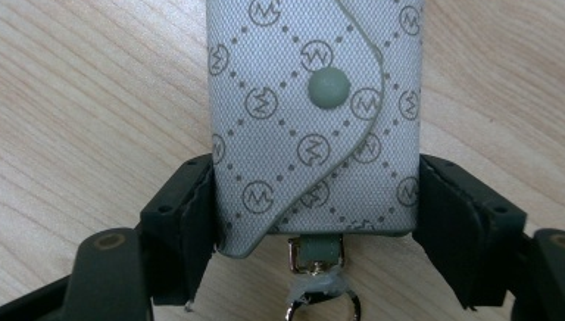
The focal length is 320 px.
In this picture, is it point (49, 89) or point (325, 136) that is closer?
point (325, 136)

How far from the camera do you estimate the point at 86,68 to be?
4.24 inches

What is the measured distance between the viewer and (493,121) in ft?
0.364

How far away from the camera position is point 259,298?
114 millimetres

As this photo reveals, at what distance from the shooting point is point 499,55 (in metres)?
0.109

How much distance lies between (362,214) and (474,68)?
72 millimetres

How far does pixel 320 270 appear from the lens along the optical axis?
0.103m

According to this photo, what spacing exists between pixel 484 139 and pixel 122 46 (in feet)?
0.424

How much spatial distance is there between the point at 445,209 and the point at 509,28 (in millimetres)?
78

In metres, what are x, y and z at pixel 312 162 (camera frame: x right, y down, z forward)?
(0.007, 0.000, 0.074)

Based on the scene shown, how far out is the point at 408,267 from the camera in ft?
0.376

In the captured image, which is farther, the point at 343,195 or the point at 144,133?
the point at 144,133

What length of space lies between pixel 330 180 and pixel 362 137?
13 millimetres

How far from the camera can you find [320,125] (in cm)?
7.3

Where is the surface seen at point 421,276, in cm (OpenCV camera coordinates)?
(5.0, 4.2, 11.5)

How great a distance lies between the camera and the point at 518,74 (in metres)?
0.110

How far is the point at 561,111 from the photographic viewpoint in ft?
0.364

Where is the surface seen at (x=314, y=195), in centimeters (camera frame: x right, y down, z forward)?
(0.8, 0.8, 7.8)

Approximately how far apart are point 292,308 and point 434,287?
0.053 metres

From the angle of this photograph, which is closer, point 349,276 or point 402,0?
point 402,0

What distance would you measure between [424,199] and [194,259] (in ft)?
0.193
